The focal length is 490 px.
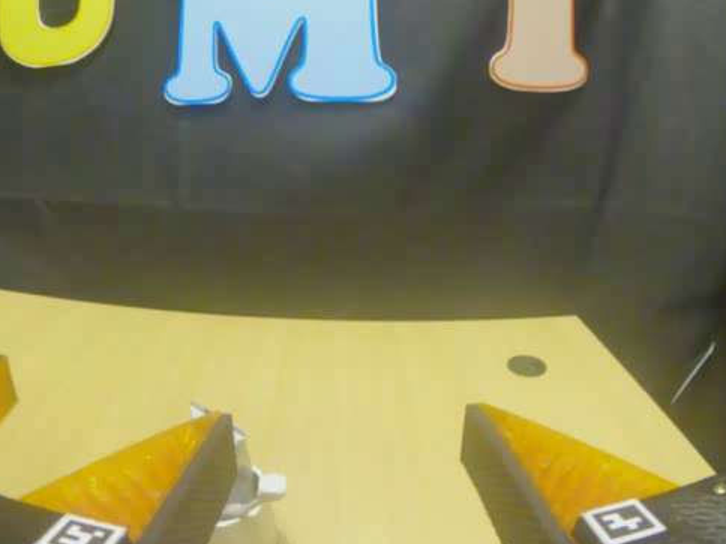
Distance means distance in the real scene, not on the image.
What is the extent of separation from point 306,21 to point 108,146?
1.297 ft

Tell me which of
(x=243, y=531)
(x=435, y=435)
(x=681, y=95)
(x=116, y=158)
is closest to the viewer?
(x=243, y=531)

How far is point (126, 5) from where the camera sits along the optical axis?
0.604m

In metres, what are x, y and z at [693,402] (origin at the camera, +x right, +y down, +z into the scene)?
(0.608, 0.294, 0.712)

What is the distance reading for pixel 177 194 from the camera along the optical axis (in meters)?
0.712

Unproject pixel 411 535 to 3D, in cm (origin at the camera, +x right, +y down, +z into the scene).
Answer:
(4.3, 25.2, 34.7)

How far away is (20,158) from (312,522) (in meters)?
0.812

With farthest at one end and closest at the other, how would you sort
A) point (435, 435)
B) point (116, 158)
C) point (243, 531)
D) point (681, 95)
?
point (116, 158) → point (681, 95) → point (435, 435) → point (243, 531)

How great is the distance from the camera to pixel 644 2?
0.526 meters

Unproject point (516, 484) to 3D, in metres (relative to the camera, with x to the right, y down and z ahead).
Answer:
(0.038, 0.061, 0.105)

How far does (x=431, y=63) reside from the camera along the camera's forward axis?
59.6 centimetres

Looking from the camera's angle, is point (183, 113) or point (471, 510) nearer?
point (471, 510)

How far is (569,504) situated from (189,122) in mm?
728

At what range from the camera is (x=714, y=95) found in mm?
552

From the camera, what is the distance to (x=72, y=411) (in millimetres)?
467

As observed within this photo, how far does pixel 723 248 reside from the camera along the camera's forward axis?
635mm

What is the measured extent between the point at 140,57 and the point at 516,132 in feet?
1.959

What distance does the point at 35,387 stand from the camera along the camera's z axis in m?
0.495

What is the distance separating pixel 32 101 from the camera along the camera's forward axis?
0.656m

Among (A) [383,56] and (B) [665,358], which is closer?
(A) [383,56]

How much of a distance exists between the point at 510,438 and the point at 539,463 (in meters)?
0.017

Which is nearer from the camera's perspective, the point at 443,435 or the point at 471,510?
the point at 471,510

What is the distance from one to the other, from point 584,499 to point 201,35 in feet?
2.495
